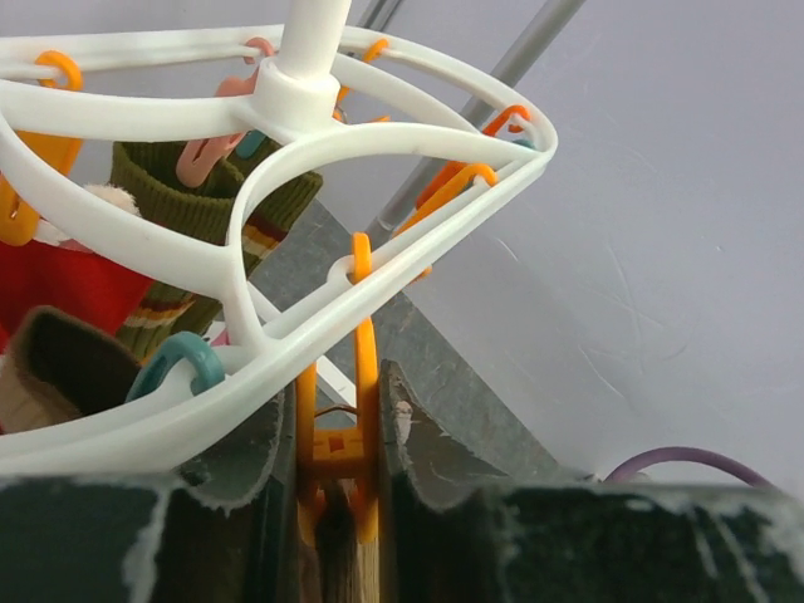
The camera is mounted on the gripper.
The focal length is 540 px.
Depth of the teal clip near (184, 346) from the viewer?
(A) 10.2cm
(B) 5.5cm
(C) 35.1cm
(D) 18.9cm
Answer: A
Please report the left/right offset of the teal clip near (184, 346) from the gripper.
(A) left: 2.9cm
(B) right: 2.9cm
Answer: A
